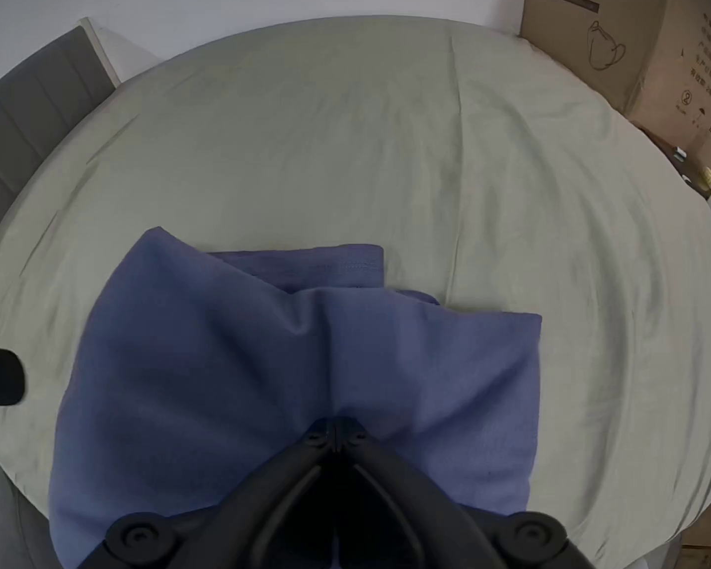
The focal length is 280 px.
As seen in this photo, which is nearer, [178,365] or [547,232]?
[178,365]

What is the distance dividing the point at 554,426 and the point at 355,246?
0.14m

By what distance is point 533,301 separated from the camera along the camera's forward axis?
5.56 inches

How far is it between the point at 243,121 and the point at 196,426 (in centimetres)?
28.1

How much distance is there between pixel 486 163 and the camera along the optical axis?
198mm

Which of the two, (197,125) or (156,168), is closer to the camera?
(156,168)

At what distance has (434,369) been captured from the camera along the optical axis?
116mm

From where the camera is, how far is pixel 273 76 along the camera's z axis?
1.038ft

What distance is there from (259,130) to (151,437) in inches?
10.30

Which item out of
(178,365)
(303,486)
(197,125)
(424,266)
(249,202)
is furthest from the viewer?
(197,125)

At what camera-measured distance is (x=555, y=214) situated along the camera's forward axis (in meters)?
0.17

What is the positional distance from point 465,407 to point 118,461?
6.98 inches

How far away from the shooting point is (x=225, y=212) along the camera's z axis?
0.18 metres

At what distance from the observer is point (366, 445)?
0.08 meters

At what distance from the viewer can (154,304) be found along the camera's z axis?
11.6 centimetres

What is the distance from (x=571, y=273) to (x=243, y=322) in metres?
0.20

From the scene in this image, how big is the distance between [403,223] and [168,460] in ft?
0.60

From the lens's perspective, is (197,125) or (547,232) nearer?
(547,232)

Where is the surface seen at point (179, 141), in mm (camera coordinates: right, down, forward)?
(-191, -164, 249)

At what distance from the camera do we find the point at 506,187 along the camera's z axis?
7.27 inches

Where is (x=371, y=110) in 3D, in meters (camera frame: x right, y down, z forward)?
(0.018, -0.168, 0.241)

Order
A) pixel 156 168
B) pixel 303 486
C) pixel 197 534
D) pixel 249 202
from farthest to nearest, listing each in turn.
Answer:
pixel 156 168 → pixel 249 202 → pixel 303 486 → pixel 197 534

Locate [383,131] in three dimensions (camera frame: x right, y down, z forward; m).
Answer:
(0.026, -0.131, 0.221)
